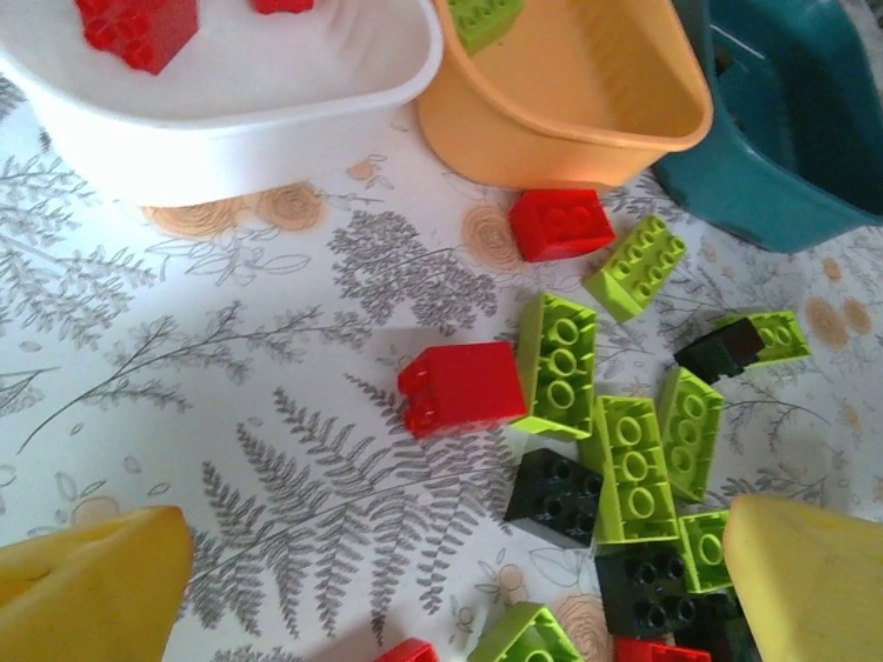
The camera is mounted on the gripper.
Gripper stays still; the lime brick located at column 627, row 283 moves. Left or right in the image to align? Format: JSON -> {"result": "left"}
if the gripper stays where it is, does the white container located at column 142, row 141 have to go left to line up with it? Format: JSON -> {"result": false}
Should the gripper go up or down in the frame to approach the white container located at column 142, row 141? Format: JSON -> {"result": "up"}
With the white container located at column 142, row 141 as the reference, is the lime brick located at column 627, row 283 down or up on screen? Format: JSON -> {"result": "down"}
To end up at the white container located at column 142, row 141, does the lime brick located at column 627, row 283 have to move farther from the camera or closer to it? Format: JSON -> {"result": "closer"}
